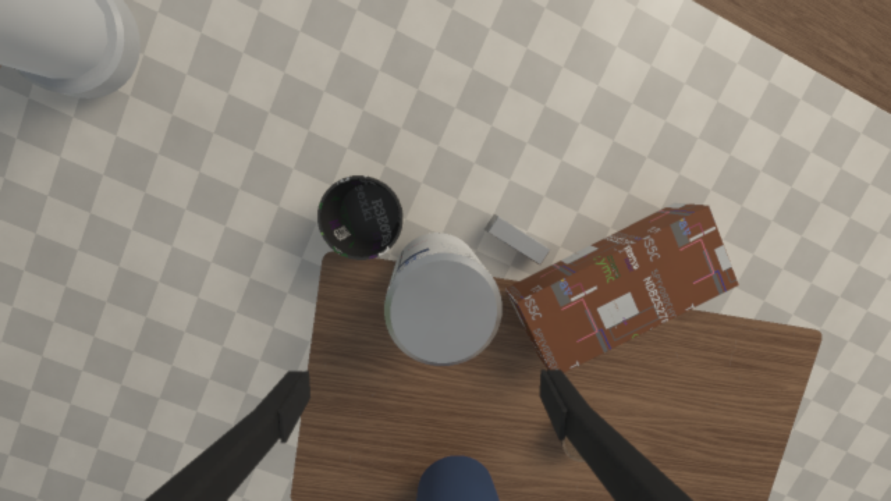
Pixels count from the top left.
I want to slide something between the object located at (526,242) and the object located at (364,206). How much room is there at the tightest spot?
7 cm
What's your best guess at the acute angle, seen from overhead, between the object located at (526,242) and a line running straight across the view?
32 deg
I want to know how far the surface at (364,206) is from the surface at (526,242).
14 cm
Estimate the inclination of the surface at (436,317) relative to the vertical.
90 deg
